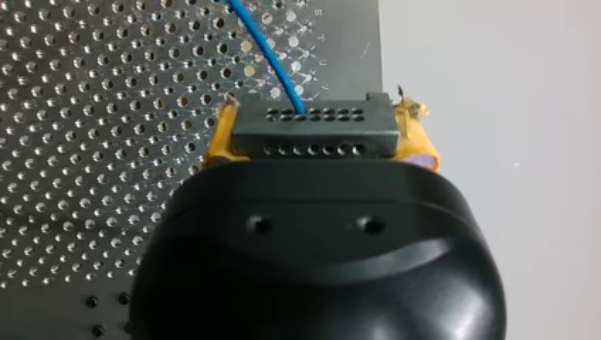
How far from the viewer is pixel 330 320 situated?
0.067 metres

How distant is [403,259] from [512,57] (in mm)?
359

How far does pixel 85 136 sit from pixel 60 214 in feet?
0.250

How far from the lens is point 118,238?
1.277 feet

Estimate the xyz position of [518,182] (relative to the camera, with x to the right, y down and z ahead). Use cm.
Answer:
(20.2, 0.7, 39.5)

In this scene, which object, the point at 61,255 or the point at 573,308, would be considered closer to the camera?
the point at 61,255

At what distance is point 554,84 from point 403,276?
38.1cm

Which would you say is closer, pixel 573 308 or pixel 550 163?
pixel 550 163

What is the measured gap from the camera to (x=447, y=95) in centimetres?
37.4

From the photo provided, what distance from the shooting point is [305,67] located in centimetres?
36.3

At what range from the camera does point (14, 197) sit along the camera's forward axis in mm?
379

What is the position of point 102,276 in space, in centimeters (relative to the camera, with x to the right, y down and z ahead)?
(-18.3, 9.5, 39.6)

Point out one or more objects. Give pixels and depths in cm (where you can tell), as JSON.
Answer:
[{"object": "blue cable", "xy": [270, 57]}, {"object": "black connector", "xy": [315, 131], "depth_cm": 11.9}]

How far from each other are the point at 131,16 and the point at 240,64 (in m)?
0.096

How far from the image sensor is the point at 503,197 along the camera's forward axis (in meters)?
0.399

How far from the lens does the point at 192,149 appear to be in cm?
37.7

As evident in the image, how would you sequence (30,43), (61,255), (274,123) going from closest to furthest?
1. (274,123)
2. (30,43)
3. (61,255)

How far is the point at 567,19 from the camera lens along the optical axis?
1.195 ft
